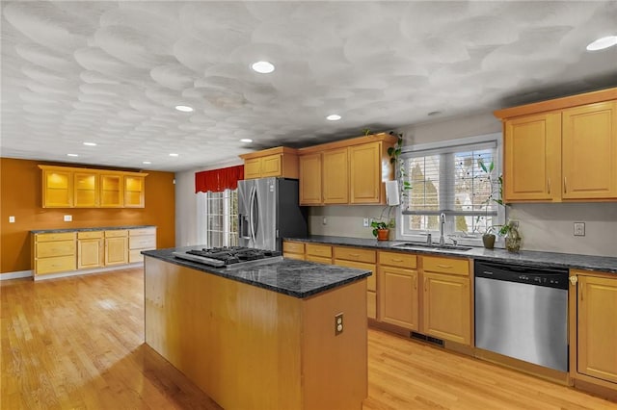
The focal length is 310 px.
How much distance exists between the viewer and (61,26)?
175 centimetres

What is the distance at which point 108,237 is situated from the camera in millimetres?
6613

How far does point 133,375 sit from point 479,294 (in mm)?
3015

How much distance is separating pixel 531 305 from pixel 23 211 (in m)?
8.24

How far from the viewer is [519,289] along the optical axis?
2.56 metres

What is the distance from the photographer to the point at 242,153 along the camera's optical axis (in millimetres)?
5625

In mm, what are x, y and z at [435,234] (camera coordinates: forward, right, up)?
(3727, 1508, -350)

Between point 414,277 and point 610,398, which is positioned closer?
point 610,398

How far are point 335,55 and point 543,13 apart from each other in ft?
3.77

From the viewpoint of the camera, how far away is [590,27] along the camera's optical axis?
178 cm

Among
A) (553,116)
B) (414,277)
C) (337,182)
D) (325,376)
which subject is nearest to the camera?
(325,376)

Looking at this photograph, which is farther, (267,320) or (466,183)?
(466,183)

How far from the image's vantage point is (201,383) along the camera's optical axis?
2.36m

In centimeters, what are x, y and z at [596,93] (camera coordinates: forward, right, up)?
(241, 222, 86)

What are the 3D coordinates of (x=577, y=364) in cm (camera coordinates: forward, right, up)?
(233, 200, -118)

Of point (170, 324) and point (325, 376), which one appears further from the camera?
point (170, 324)

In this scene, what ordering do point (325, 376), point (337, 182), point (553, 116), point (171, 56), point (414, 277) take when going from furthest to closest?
point (337, 182) → point (414, 277) → point (553, 116) → point (171, 56) → point (325, 376)

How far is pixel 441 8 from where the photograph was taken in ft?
5.29

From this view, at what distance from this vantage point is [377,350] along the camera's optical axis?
2.99 meters

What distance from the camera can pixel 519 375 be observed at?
254 cm

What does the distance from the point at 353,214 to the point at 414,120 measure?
58.2 inches

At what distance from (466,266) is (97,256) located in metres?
6.83

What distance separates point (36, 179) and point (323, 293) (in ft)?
23.6
